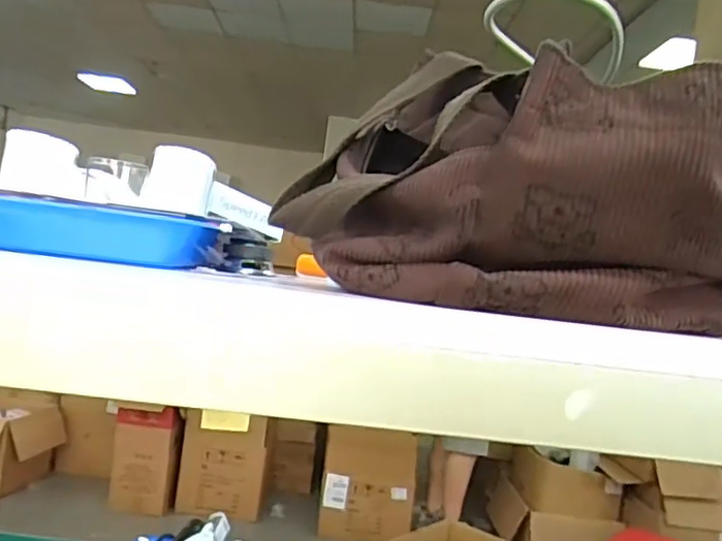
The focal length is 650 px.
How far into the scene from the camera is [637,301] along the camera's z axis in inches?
12.36

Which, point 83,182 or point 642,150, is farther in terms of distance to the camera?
point 83,182

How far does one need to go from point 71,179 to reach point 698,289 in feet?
1.675

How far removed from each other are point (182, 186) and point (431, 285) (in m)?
0.325

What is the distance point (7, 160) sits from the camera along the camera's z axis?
557 mm

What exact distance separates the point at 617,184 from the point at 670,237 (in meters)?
0.040

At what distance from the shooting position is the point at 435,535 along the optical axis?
7.349ft

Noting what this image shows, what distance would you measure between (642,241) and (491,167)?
0.260 ft

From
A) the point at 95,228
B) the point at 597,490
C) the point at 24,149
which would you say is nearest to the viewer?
the point at 95,228

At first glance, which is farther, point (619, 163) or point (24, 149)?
point (24, 149)

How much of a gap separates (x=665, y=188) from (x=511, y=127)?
74 mm

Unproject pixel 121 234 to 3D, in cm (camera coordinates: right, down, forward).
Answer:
(-16.6, -2.5, 45.3)

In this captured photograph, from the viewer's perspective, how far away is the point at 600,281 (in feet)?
1.020

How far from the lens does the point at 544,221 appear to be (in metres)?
0.302

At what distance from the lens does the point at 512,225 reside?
305 mm

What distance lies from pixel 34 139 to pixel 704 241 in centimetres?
52.1

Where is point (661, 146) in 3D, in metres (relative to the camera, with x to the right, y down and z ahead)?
(0.134, -0.055, 0.288)

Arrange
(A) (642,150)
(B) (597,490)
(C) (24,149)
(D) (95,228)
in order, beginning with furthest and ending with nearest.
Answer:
(B) (597,490) > (C) (24,149) > (D) (95,228) > (A) (642,150)

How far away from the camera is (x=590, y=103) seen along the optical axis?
0.310m

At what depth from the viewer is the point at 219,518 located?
3.534ft

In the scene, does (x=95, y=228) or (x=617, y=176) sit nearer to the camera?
(x=617, y=176)

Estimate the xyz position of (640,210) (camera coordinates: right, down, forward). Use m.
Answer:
(0.128, -0.028, 0.296)

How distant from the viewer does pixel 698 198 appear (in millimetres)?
293
